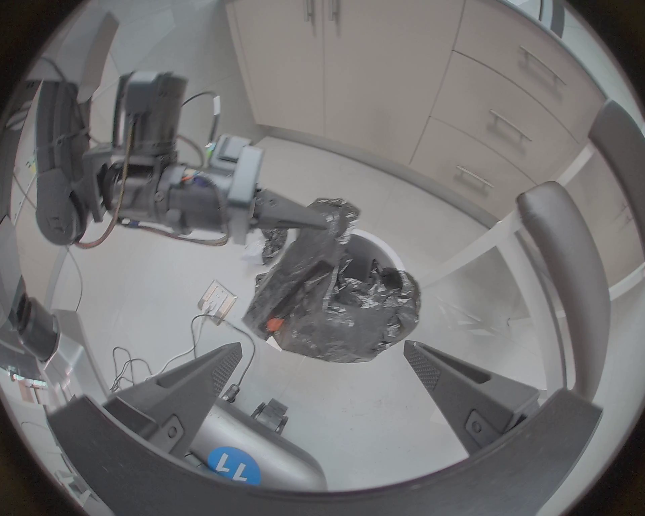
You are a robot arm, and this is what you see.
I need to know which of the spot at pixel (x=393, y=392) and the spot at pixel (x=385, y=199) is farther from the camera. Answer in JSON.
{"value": "spot at pixel (x=385, y=199)"}
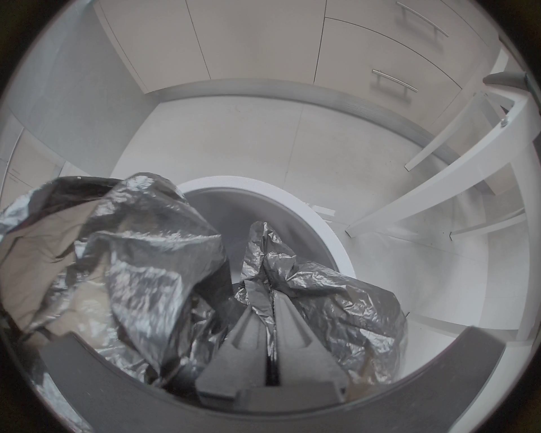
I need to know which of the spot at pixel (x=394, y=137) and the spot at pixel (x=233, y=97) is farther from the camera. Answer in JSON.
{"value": "spot at pixel (x=233, y=97)"}
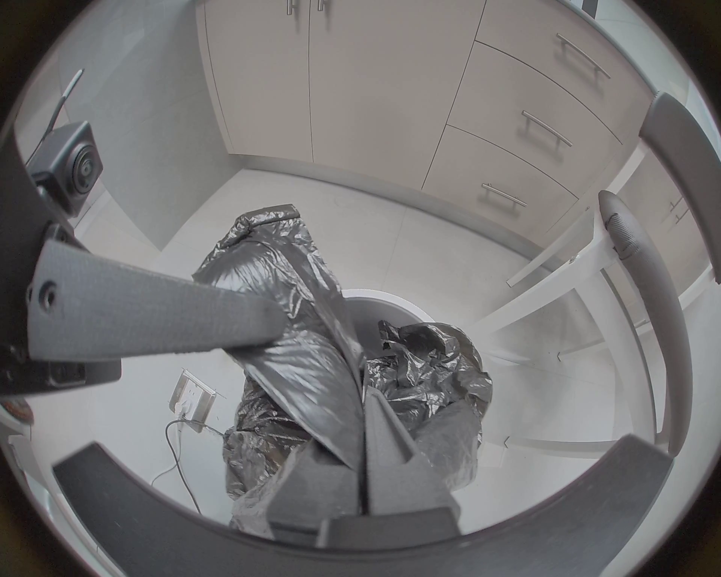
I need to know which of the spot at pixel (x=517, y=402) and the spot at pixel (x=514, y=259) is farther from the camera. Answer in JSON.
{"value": "spot at pixel (x=514, y=259)"}
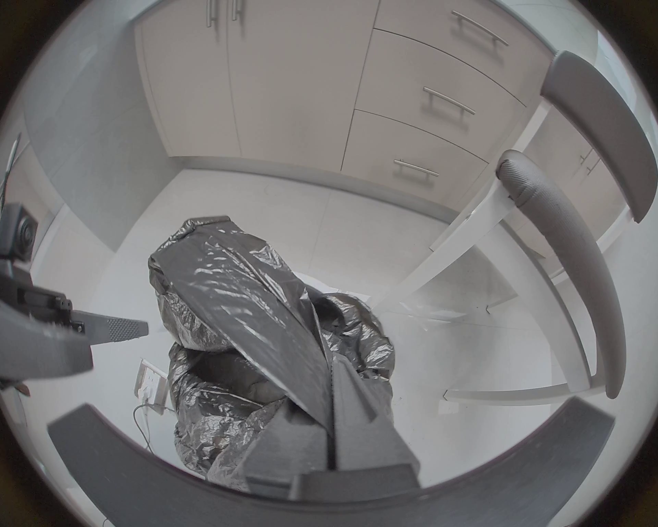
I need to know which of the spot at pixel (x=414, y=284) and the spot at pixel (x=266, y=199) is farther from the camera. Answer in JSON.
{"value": "spot at pixel (x=266, y=199)"}
